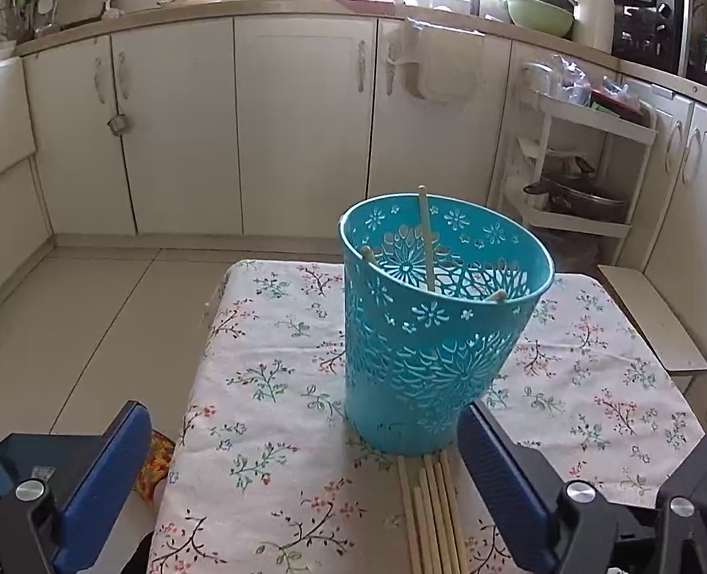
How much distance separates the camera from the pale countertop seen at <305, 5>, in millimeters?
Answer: 858 millimeters.
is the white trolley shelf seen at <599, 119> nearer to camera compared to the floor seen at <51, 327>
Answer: yes
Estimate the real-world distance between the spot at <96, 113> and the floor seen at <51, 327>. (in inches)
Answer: I'd say 25.4 inches.
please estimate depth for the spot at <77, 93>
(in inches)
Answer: Roughly 36.0 inches.
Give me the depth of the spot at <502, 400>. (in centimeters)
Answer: It's about 34.3 centimeters away.
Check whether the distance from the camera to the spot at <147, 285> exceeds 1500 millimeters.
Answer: no
